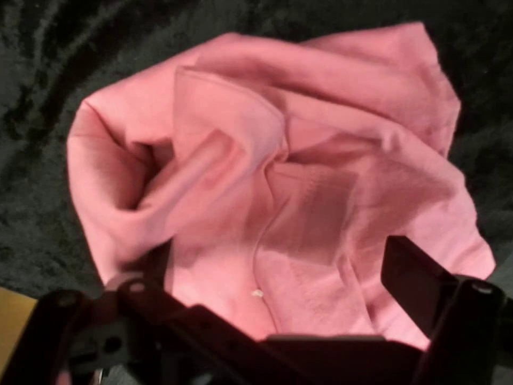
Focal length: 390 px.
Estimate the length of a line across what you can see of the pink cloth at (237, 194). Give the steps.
Real size ≈ 16.1 cm
Opposite edges: (75, 204), (463, 182)
Size in pixels = √((463 − 75)² + (204 − 182)²) = 389 px
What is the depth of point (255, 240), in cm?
16.5
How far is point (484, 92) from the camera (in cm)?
16.6
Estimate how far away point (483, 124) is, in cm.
17.2
